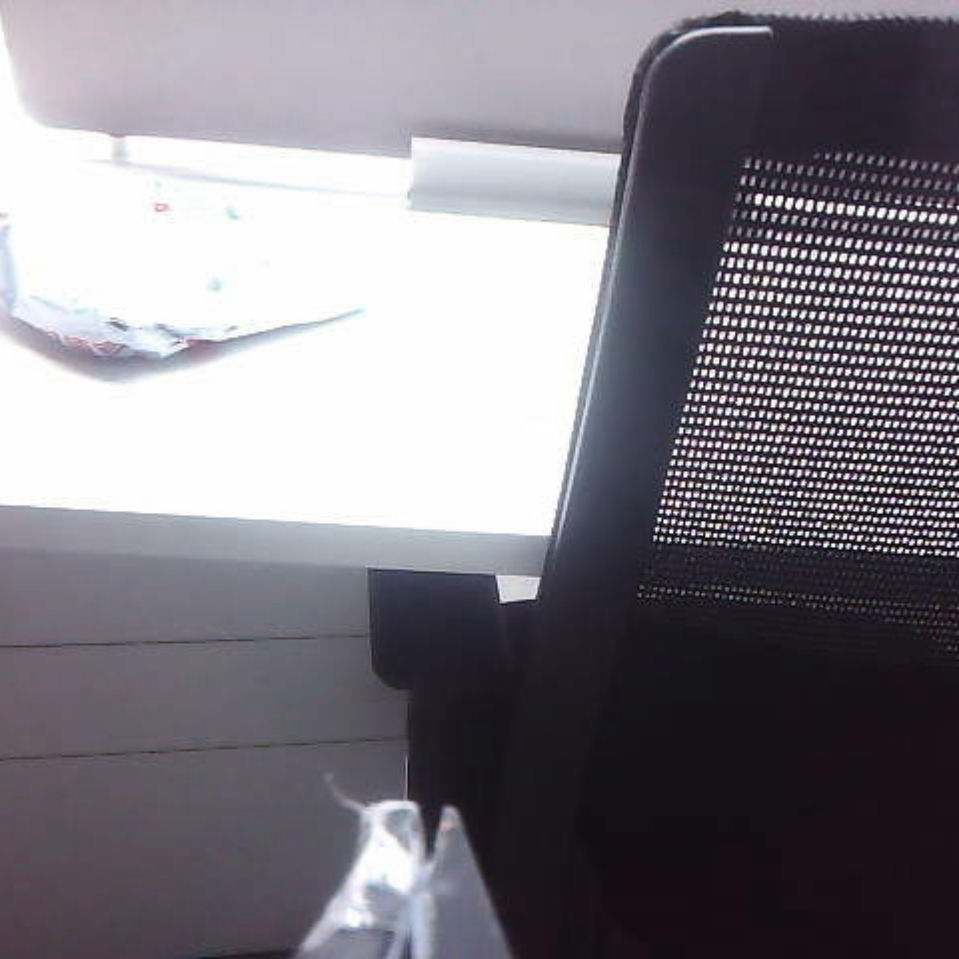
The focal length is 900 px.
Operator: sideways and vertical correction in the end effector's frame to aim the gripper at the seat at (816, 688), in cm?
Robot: 14.9 cm right, 20.9 cm down
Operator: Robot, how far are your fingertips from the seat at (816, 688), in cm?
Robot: 36.5 cm
